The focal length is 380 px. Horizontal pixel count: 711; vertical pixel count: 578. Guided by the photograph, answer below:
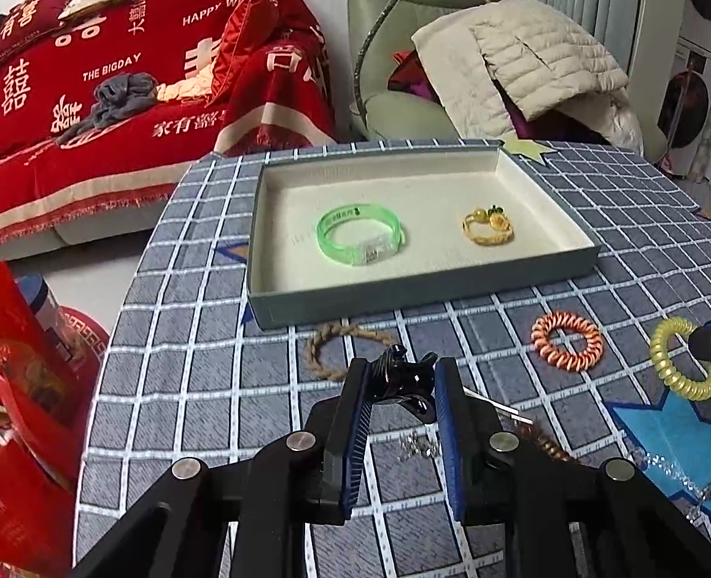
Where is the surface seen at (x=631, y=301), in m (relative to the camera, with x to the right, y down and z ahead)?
(0.241, 0.014, 0.270)

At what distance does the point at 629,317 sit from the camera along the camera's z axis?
25.7cm

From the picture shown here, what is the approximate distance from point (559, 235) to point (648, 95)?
4.604 ft

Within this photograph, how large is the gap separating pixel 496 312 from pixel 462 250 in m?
0.075

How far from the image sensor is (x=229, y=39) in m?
0.913

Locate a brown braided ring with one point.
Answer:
(338, 347)

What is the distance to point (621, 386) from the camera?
8.42 inches

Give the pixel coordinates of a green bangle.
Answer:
(360, 234)

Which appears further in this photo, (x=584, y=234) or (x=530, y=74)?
(x=530, y=74)

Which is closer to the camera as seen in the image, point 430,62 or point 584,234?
point 584,234

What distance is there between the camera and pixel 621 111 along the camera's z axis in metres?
0.719

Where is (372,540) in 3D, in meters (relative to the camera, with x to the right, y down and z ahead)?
(0.004, 0.129, 0.165)

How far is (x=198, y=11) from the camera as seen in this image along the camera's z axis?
1.133m

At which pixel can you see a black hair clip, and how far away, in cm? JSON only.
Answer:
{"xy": [403, 374], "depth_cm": 13.1}

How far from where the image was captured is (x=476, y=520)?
0.061 m

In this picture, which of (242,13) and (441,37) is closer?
(441,37)

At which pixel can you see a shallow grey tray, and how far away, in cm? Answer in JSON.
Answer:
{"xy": [338, 304], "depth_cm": 26.5}

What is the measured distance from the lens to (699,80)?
116.3cm

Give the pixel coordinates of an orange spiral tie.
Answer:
(565, 342)

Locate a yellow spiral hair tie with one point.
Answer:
(671, 373)

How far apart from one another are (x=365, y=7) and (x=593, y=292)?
1.205m

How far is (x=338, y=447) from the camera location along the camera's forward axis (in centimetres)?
7.5
